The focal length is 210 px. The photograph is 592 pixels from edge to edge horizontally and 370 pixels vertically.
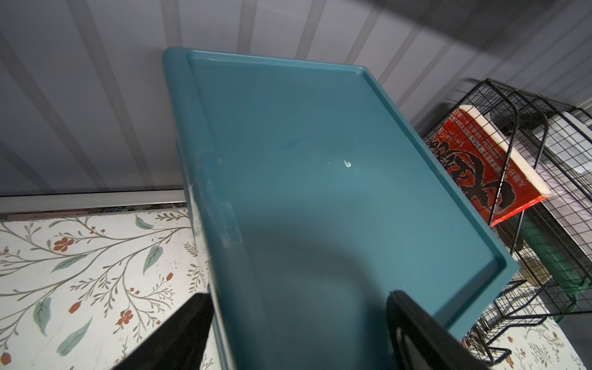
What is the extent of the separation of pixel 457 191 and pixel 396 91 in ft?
0.58

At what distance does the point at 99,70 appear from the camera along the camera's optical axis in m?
0.18

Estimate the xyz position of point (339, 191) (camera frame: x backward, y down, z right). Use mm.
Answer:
(-123, 4, 26)

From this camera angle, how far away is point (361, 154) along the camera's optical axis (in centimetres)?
14.6

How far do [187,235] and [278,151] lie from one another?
0.771 ft

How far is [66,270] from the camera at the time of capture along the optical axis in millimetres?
231

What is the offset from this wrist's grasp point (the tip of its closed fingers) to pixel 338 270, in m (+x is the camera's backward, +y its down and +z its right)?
(-0.003, -0.012, 0.020)

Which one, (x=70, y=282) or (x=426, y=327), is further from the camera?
(x=70, y=282)

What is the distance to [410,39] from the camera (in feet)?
0.75

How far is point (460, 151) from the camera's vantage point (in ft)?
1.00

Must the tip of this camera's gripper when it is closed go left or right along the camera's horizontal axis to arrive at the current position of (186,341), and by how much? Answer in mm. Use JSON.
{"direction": "left", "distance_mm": 39}

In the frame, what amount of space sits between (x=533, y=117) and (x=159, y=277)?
64.5 centimetres

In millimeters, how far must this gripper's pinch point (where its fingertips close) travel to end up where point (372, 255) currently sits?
46

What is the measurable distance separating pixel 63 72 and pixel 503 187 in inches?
18.52

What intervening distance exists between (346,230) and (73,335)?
29.7cm

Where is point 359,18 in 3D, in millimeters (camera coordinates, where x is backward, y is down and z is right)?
(-197, -148, 61)

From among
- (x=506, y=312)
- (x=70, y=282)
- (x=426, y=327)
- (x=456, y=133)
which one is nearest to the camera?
(x=426, y=327)

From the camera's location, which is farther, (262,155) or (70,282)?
(70,282)

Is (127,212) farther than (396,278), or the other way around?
(127,212)

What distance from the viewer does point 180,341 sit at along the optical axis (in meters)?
0.07

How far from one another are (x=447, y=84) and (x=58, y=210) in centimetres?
54.5

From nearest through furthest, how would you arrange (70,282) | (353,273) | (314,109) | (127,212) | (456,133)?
1. (353,273)
2. (314,109)
3. (70,282)
4. (127,212)
5. (456,133)

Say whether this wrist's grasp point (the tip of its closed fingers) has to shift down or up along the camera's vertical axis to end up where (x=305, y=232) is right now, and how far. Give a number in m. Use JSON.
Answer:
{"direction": "up", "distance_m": 0.028}

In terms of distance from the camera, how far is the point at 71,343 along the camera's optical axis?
20.7cm

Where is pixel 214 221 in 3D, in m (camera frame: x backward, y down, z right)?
(-0.085, 0.014, -0.033)

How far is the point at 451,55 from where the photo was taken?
25.7 cm

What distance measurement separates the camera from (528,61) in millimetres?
294
